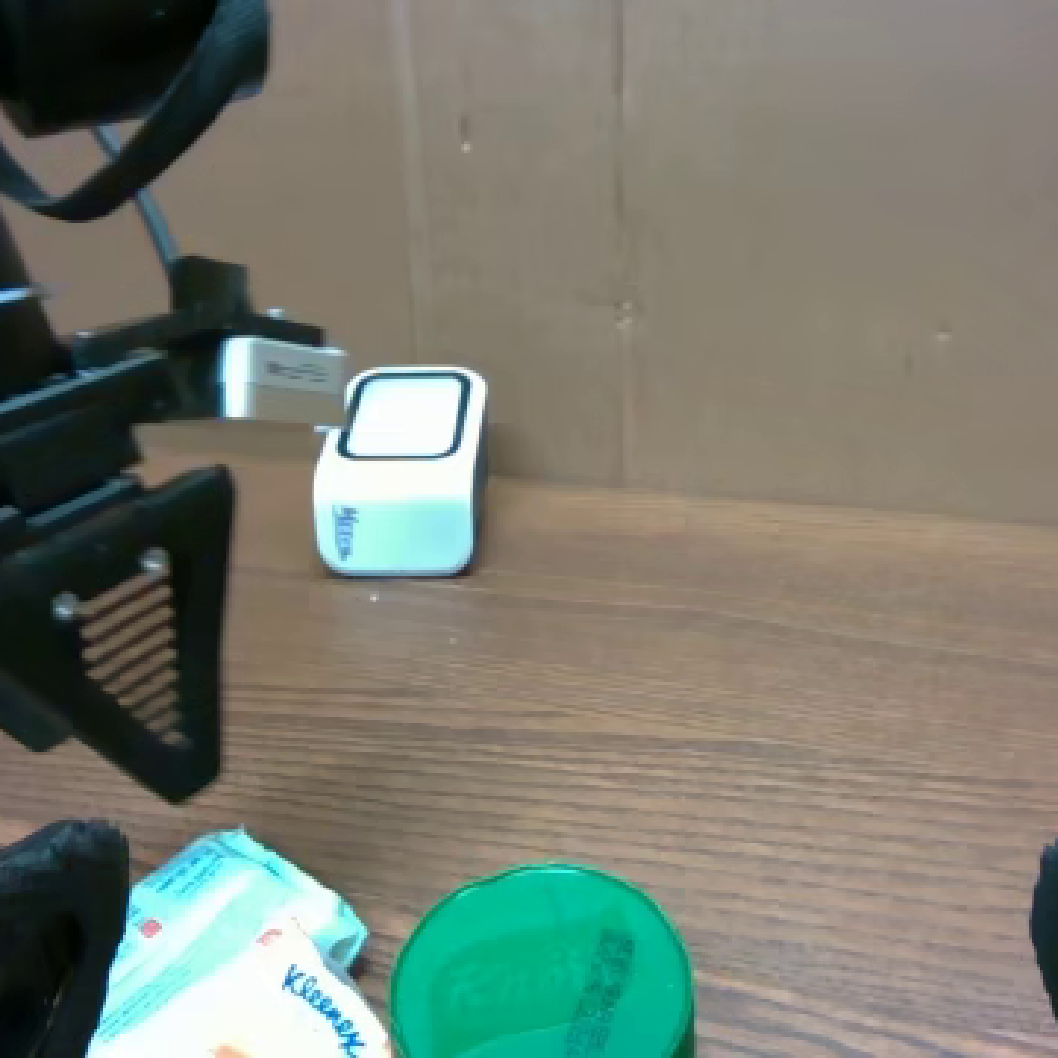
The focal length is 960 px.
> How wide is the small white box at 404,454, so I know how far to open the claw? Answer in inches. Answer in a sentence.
The width across the small white box at 404,454 works out to 3.7 in.
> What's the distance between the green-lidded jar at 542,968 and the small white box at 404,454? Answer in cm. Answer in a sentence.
The segment joining the green-lidded jar at 542,968 and the small white box at 404,454 has a length of 37.1 cm.
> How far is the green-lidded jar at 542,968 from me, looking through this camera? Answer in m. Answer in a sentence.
In camera coordinates, the green-lidded jar at 542,968 has a depth of 0.207 m.
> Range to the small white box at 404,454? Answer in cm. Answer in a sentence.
In camera coordinates, the small white box at 404,454 has a depth of 54.0 cm.
